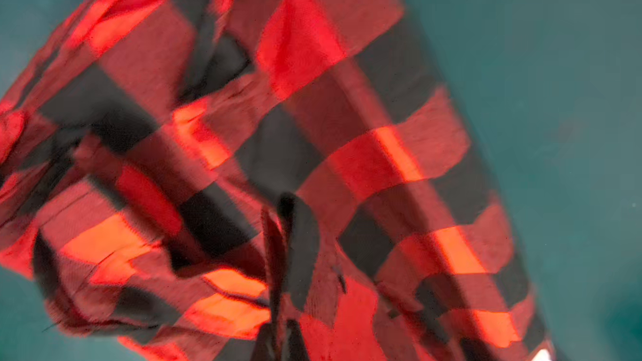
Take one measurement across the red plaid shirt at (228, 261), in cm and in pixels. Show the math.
True size ≈ 22.2 cm
Opposite edges: (83, 333), (471, 141)
Apparent size = sqrt((471 - 83)^2 + (333 - 141)^2) = 433 px
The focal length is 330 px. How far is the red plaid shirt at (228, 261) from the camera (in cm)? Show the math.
Distance from the camera = focal length * true size / apparent size = 330 * 22.2 / 433 = 16.9 cm
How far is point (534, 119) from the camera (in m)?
0.195
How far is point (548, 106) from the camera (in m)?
0.193
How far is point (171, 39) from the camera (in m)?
0.144
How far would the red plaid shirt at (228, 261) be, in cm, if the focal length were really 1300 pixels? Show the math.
Distance from the camera = focal length * true size / apparent size = 1300 * 22.2 / 433 = 66.7 cm
